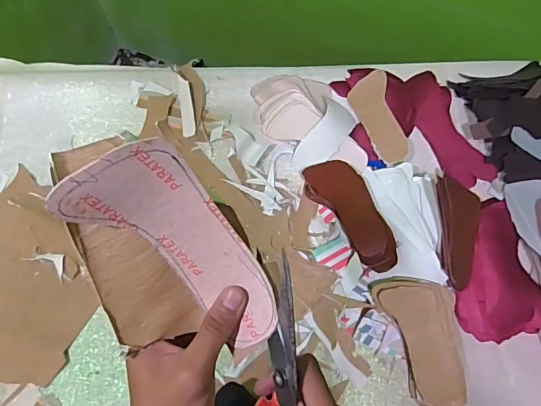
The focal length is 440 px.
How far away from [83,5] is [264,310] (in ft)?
4.563

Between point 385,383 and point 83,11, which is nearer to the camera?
point 385,383

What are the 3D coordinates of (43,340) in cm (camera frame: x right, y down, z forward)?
(-33.3, 20.1, 64.3)

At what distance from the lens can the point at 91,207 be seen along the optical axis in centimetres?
25.1

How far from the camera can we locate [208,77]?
788mm

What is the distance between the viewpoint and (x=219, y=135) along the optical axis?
0.751 metres

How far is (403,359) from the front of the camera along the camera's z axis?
647mm

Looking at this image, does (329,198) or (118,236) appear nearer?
(118,236)

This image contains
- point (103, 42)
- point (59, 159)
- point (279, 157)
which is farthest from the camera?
point (103, 42)

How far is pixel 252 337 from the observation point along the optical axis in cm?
29.1

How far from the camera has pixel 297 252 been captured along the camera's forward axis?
68.2 centimetres

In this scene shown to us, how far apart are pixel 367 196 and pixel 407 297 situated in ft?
0.539

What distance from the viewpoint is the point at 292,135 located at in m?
0.751

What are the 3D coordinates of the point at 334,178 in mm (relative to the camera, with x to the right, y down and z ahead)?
(102, -40, 703)

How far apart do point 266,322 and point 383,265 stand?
1.311 ft

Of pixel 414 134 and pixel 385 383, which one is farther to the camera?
pixel 414 134

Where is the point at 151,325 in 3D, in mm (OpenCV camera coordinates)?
(-78, 80, 287)

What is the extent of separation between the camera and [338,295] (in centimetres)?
66.2

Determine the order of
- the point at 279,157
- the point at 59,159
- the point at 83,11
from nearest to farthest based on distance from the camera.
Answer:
the point at 59,159 → the point at 279,157 → the point at 83,11

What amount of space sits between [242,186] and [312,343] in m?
0.271

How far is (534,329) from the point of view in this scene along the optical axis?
663 mm

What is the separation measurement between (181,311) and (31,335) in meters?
0.470

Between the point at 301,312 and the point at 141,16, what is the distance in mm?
1246
